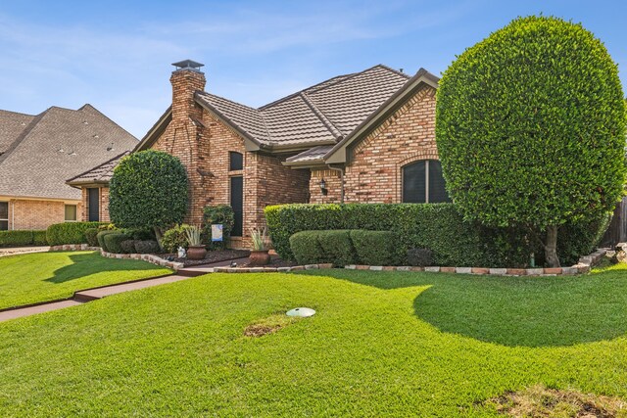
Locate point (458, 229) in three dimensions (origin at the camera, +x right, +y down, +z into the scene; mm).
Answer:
(3262, 464, 9602)

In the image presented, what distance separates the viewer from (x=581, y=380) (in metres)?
3.86

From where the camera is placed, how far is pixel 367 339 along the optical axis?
5102mm

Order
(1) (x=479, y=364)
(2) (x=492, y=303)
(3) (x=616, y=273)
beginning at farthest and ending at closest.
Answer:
(3) (x=616, y=273) → (2) (x=492, y=303) → (1) (x=479, y=364)

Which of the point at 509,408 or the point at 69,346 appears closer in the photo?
the point at 509,408

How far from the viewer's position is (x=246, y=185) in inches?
623

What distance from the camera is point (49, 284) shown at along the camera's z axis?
35.9 ft

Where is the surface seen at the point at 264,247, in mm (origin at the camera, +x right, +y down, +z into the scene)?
(-1407, 1086, 12094)

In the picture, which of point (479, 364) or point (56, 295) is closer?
point (479, 364)

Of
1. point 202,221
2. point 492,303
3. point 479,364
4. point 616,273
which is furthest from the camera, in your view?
point 202,221

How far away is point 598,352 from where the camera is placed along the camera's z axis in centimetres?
439

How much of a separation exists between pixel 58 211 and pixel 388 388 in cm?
2709

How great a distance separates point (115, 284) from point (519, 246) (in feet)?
30.6

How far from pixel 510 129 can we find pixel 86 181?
20.7 meters

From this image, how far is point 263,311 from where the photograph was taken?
647 cm

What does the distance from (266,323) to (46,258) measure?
13.3m

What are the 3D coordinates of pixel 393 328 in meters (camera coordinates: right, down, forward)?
(1.02, 1.52, 5.41)

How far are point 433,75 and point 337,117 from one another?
5.62m

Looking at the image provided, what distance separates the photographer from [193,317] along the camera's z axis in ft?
21.1

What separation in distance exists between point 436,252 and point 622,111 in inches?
179

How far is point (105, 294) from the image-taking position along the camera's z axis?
891 centimetres

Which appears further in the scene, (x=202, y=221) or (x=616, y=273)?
(x=202, y=221)

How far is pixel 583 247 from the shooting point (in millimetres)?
10086
